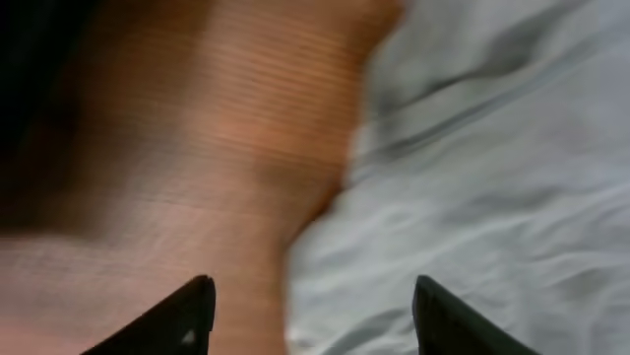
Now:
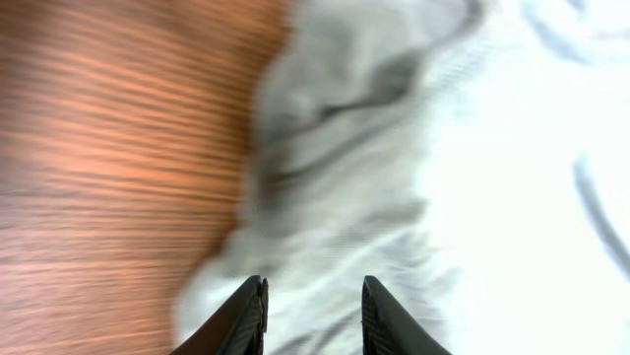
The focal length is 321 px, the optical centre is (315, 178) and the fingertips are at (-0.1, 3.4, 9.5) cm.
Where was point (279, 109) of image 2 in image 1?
[389, 82]
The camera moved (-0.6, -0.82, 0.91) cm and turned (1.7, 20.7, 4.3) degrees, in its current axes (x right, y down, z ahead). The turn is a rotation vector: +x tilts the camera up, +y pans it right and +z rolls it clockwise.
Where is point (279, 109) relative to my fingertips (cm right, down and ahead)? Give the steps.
In image 1: (389, 82)
Lens distortion: small
Corrected for the turn = (389, 82) rotated by (-1.7, -20.7, -4.3) degrees = (265, 93)
Disparity in y = 93 − 109 = -16 px
Pixels from centre = 93 − 178 = -85 px
Depth = (focal length × move down − pixels from centre × move ahead) / disparity = (321 × (-0.82) − (-85) × 0.91) / (-16) = (-263.22 − (-77.35)) / (-16) = -185.87 / (-16) = 11.6 cm
Right of the camera = (x − centre x) × depth / focal length = (279 − 315) × 11.6 / 321 = -1.3 cm
Down from the camera = (y − centre y) × depth / focal length = (109 − 178) × 11.6 / 321 = -2.5 cm
From the fingertips = (right, down, depth) − fingertips = (-1.3, -2.5, 11.6) − (-0.1, 3.4, 9.5) = (-1.2, -5.9, 2.1) cm
Would closing now pinch that exact spot? no
